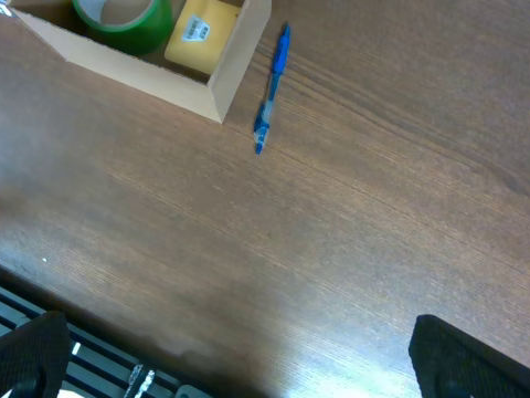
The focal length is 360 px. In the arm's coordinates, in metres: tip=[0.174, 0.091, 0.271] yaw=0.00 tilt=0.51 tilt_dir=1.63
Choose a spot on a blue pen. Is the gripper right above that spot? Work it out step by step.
Blue pen: at (283, 45)
Where the gripper would land: (251, 252)
Gap right in the image ≈ 0.032 m
Gap up in the image ≈ 0.220 m
Image right, in the arm's axes = (cos(yaw), sin(yaw)) = (cos(0.00), sin(0.00)) = (1.000, 0.000)
Image up, in the arm's axes = (-sin(yaw), cos(yaw)) = (0.000, 1.000)
Move = gap right × image right + gap up × image up = 0.032 × (1.000, 0.000) + 0.220 × (0.000, 1.000) = (0.032, 0.220) m
Target = tip + move = (0.174, 0.091) + (0.032, 0.220) = (0.206, 0.311) m
Length of the move = √(0.032² + 0.220²) = 0.222 m
Lined up (within 0.02 m)? 0.222 ≥ 0.02, so no
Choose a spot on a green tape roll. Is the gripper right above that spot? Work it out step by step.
Green tape roll: at (130, 33)
Where the gripper would land: (251, 252)
Gap right in the image ≈ -0.121 m
Gap up in the image ≈ 0.215 m
Image right, in the arm's axes = (cos(yaw), sin(yaw)) = (cos(0.00), sin(0.00)) = (1.000, 0.000)
Image up, in the arm's axes = (-sin(yaw), cos(yaw)) = (0.000, 1.000)
Move = gap right × image right + gap up × image up = -0.121 × (1.000, 0.000) + 0.215 × (0.000, 1.000) = (-0.121, 0.215) m
Target = tip + move = (0.174, 0.091) + (-0.121, 0.215) = (0.053, 0.306) m
Length of the move = √((-0.121)² + 0.215²) = 0.247 m
Lined up (within 0.02 m)? 0.247 ≥ 0.02, so no
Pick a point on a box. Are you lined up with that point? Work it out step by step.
Box: at (202, 93)
Where the gripper would land: (251, 252)
Gap right in the image ≈ -0.042 m
Gap up in the image ≈ 0.140 m
Image right, in the arm's axes = (cos(yaw), sin(yaw)) = (cos(0.00), sin(0.00)) = (1.000, 0.000)
Image up, in the arm's axes = (-sin(yaw), cos(yaw)) = (0.000, 1.000)
Move = gap right × image right + gap up × image up = -0.042 × (1.000, 0.000) + 0.140 × (0.000, 1.000) = (-0.042, 0.140) m
Target = tip + move = (0.174, 0.091) + (-0.042, 0.140) = (0.132, 0.231) m
Length of the move = √((-0.042)² + 0.140²) = 0.146 m
Lined up (within 0.02 m)? 0.146 ≥ 0.02, so no
